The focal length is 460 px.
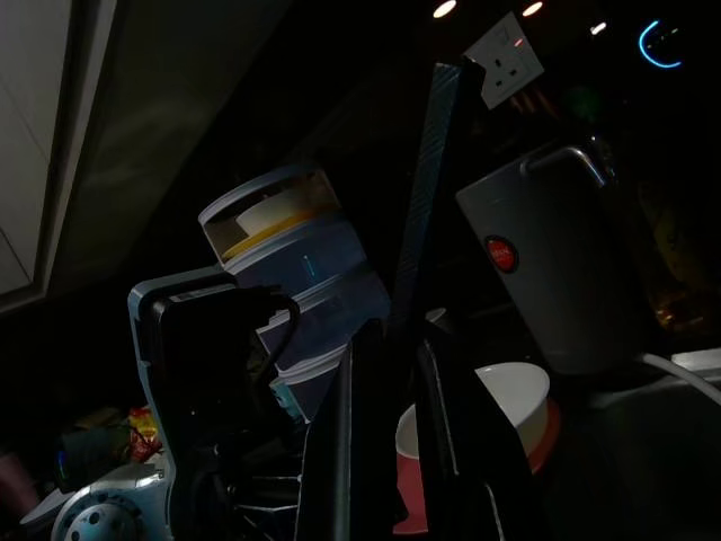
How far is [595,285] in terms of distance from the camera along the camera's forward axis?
0.463 metres

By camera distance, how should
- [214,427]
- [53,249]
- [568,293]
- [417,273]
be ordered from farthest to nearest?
1. [53,249]
2. [568,293]
3. [214,427]
4. [417,273]

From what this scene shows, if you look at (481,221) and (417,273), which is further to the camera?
(481,221)

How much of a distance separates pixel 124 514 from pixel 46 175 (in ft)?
2.045

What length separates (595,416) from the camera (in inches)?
18.18

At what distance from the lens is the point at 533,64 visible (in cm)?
52.8

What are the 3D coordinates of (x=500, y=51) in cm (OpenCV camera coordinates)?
(17.1, -25.4, 54.2)

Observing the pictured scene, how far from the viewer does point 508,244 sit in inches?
18.90

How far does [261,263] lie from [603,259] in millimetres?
389

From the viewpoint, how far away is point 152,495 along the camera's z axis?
23.3 centimetres

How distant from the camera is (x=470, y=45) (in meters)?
0.565

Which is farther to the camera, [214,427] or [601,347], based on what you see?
[601,347]

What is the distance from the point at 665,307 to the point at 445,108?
49.4cm

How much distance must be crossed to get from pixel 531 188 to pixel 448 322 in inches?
12.78

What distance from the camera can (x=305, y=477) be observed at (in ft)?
0.226

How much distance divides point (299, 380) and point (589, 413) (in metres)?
0.336

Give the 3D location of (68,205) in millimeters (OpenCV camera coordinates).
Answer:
(-487, -95, 756)

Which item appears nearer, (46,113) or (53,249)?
(46,113)

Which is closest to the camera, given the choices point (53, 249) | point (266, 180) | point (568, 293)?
point (568, 293)

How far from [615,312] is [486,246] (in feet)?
0.485

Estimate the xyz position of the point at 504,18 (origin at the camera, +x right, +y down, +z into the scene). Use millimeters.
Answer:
(170, -285, 526)

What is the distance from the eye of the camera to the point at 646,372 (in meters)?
0.466

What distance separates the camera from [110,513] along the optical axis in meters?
0.233
